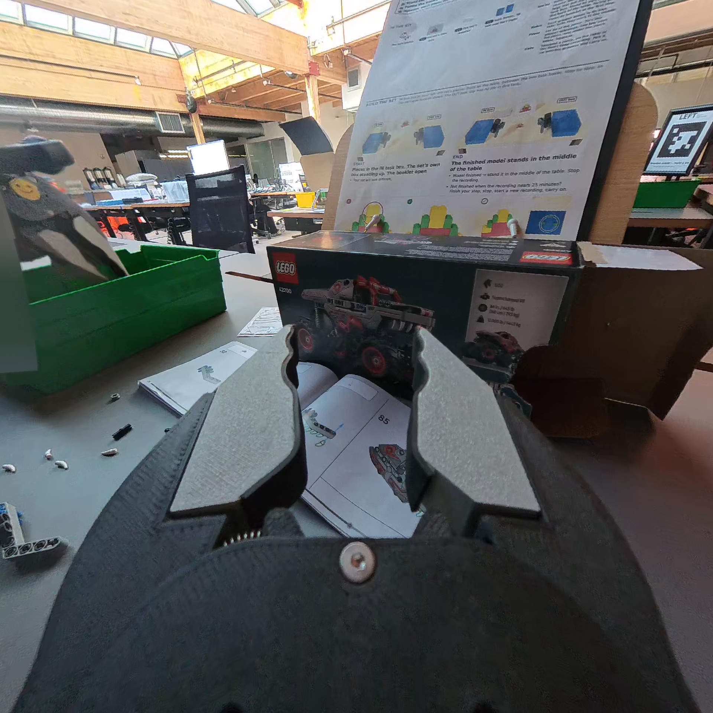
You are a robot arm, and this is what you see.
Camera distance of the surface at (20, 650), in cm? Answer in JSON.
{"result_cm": 15.3}
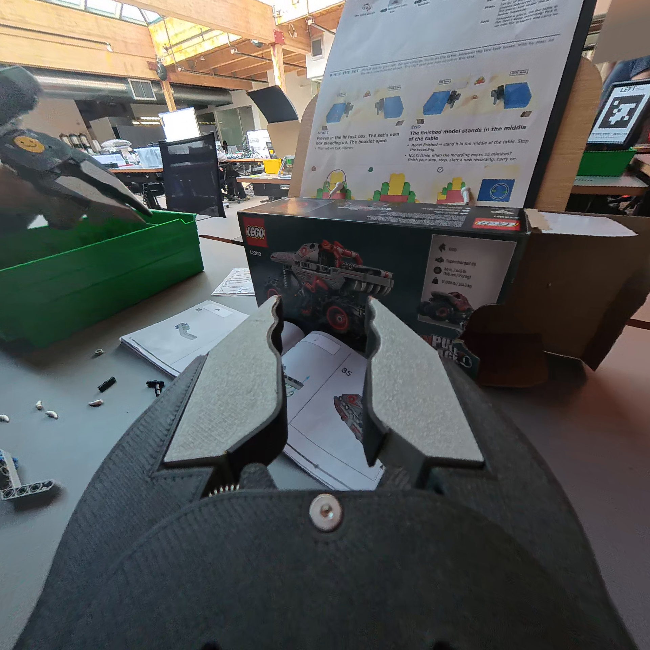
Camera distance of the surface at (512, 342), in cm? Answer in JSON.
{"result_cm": 28.6}
